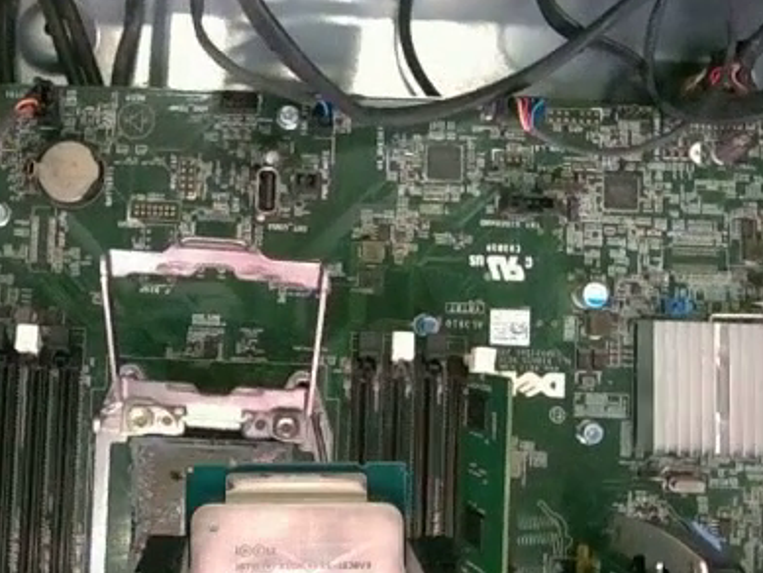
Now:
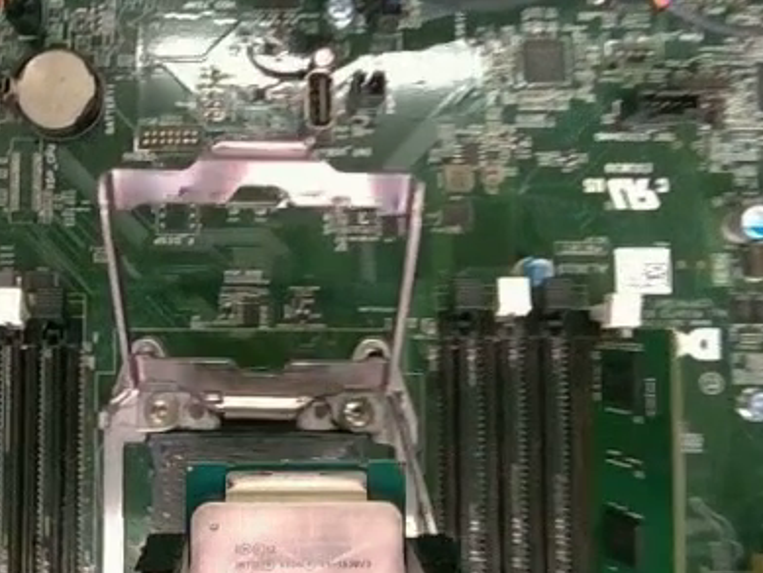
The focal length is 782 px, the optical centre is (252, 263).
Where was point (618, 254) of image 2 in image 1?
[492, 313]
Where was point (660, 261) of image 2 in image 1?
[523, 321]
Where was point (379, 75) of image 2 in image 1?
[314, 174]
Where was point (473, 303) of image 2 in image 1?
[374, 349]
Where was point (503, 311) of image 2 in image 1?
[395, 356]
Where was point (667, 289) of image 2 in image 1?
[527, 342]
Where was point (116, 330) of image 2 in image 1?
[108, 357]
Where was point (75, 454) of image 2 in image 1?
[73, 449]
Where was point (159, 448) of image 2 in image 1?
[137, 447]
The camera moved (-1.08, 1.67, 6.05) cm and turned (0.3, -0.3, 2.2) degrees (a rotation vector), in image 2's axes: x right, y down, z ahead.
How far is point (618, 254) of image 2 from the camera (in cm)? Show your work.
Match in image 1: (492, 313)
Lens distortion: small
With the camera's turn undone = (492, 313) rotated by (-0.3, 0.3, -2.2) degrees = (498, 308)
Parallax in x = 498 - 618 = -120 px
Pixels from centre = 498 - 252 = 246 px
Depth = (focal length * move right - pixels from centre * move ahead) / parallax = (782 * (-1.08) - 246 * 6.05) / (-120) = (-844.56 - 1488.3) / (-120) = -2332.86 / (-120) = 19.4 cm
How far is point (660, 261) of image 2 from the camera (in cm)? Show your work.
Match in image 1: (523, 321)
Lens distortion: small
With the camera's turn undone = (523, 321) rotated by (-0.3, 0.3, -2.2) degrees = (530, 315)
Parallax in x = 530 - 660 = -130 px
Pixels from centre = 530 - 252 = 278 px
Depth = (focal length * move right - pixels from centre * move ahead) / parallax = (782 * (-1.08) - 278 * 6.05) / (-130) = (-844.56 - 1681.9) / (-130) = -2526.46 / (-130) = 19.4 cm
